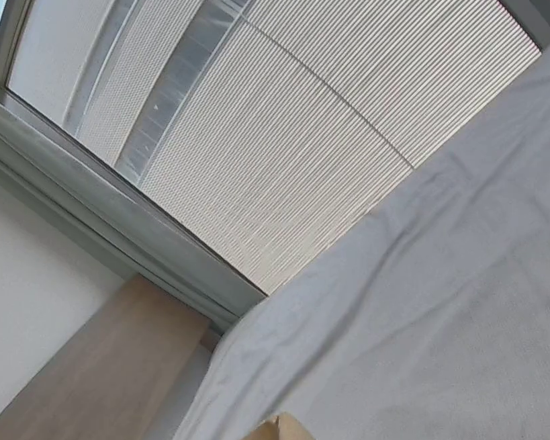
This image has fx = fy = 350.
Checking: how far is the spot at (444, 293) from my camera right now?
17.7 in
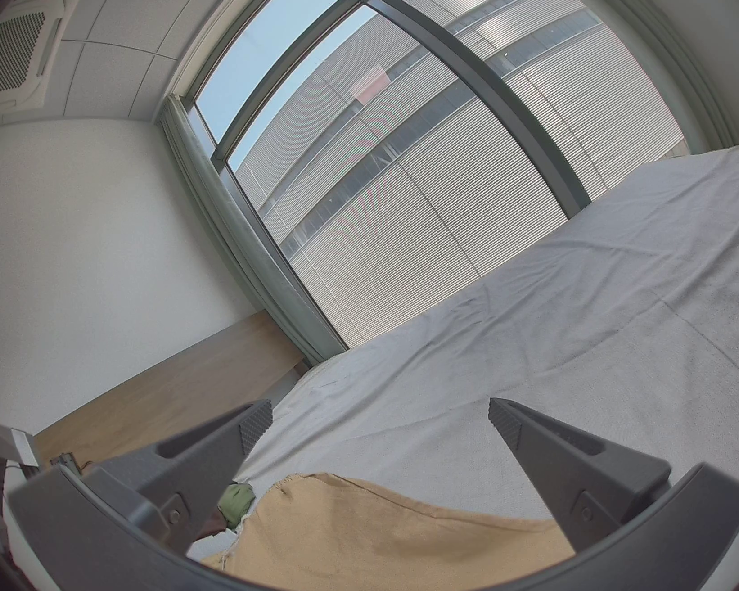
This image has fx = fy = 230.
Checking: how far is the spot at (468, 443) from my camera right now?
10.0 in
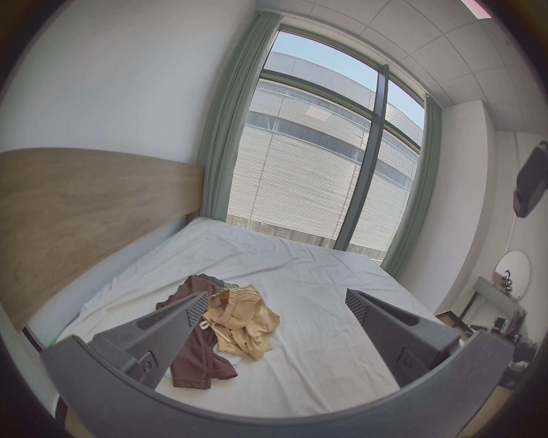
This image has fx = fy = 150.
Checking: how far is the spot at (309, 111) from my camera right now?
53.1 in
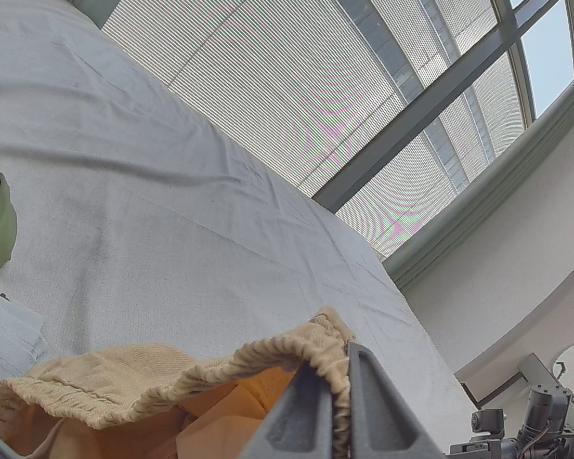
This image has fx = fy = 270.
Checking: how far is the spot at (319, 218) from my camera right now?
47.4 in
